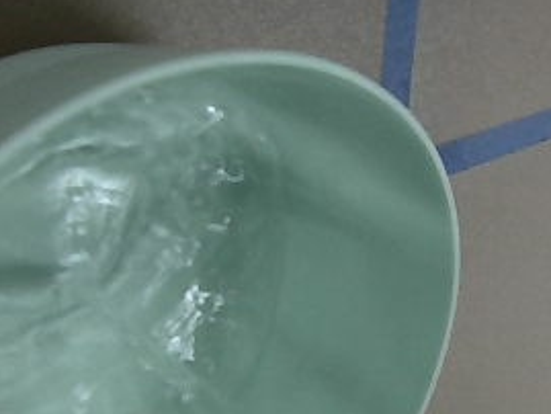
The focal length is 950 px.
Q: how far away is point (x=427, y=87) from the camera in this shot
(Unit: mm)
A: ~225 millimeters
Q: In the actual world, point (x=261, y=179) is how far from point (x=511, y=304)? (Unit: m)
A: ~0.129 meters
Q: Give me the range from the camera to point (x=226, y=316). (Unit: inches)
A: ~7.9 inches
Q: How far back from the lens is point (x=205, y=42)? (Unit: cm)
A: ~18.0 centimeters
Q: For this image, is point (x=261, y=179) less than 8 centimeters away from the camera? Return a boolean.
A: false
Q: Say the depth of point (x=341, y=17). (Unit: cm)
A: ~19.9 centimeters
